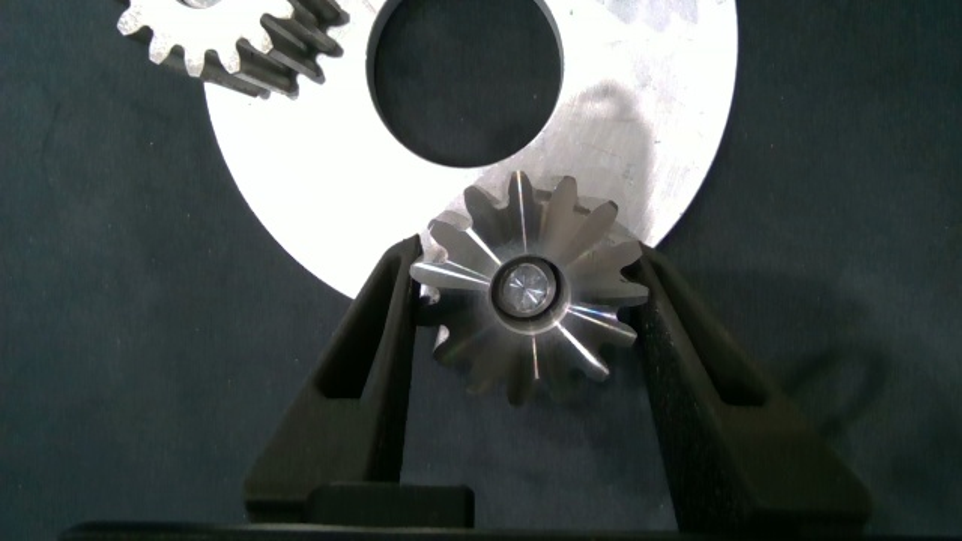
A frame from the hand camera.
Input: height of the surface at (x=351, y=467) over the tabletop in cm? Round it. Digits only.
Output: 8
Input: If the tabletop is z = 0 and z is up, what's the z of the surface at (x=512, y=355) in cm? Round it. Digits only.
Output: 4
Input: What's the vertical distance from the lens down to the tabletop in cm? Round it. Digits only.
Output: 14
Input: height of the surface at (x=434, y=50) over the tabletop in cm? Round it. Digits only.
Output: 0
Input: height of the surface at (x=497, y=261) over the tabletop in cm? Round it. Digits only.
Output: 4
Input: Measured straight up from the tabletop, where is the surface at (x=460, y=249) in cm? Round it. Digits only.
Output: 4
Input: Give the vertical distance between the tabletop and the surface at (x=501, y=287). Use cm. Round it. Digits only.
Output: 4
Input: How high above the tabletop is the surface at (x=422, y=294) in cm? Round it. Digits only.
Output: 4
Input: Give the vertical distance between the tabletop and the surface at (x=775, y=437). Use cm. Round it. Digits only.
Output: 7
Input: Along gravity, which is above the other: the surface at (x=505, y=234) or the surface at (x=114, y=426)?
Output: surface at (x=505, y=234)
